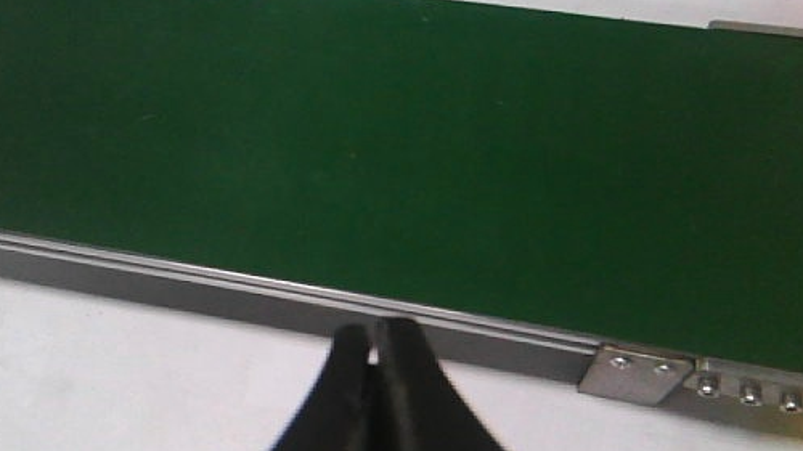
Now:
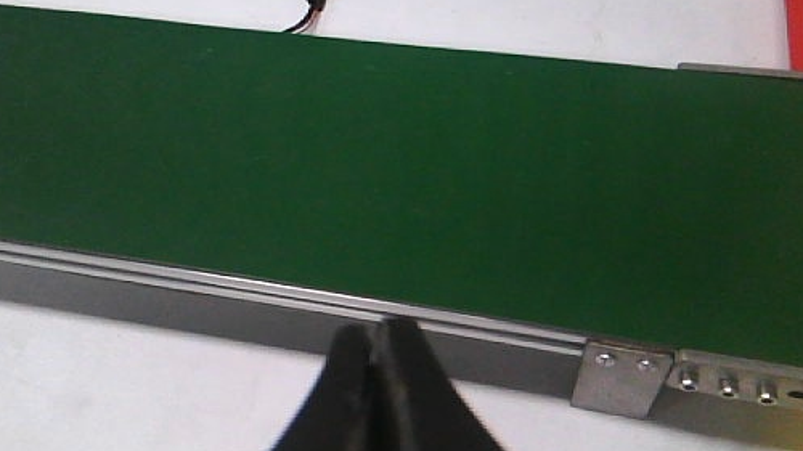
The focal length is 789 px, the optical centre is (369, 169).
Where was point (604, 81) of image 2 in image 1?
[627, 42]
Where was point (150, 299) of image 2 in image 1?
[130, 283]
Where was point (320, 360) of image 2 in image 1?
[314, 339]
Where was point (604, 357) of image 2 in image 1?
[619, 360]
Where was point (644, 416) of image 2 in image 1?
[655, 404]
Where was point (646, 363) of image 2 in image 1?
[664, 368]
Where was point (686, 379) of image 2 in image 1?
[706, 386]
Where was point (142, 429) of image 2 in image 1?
[129, 414]
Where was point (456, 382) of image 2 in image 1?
[456, 371]
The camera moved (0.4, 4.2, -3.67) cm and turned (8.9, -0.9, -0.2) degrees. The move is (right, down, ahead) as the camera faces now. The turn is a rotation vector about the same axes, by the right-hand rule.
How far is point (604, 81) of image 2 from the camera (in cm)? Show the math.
Match in image 1: (627, 42)
Lens distortion: small
Without the rotation = (627, 42) rotated by (-8.9, 0.9, 0.2) degrees = (638, 166)
Shift in y = 166 - 81 = 85 px
Pixels from centre = 166 - 169 = -3 px
Depth = (focal length * move down - pixels from centre * move ahead) / shift = (789 * 4.2 - (-3) * (-3.67)) / 85 = (3313.8 - 11.01) / 85 = 3302.79 / 85 = 38.9 cm
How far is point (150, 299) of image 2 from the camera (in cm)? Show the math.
Match in image 1: (130, 283)
Lens distortion: small
Without the rotation = (130, 283) rotated by (-8.9, 0.9, 0.2) degrees = (135, 410)
Shift in y = 410 - 299 = 111 px
Pixels from centre = 410 - 169 = 241 px
Depth = (focal length * move down - pixels from centre * move ahead) / shift = (789 * 4.2 - 241 * (-3.67)) / 111 = (3313.8 - (-884.47)) / 111 = 4198.27 / 111 = 37.8 cm
